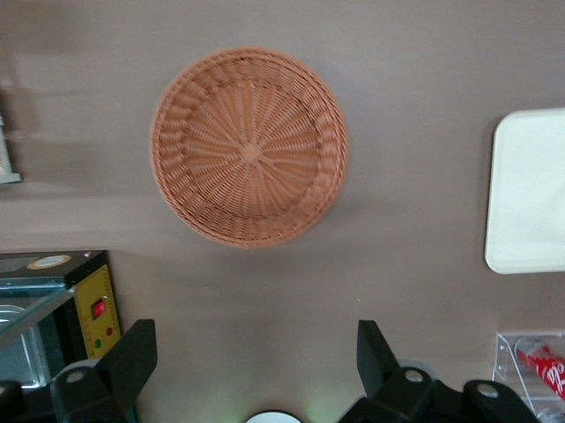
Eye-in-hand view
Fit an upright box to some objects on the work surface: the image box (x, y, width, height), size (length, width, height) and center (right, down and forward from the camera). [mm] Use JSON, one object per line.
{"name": "round wicker basket", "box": [151, 48, 197, 200], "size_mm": [287, 282, 55], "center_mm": [-47, -93, 536]}

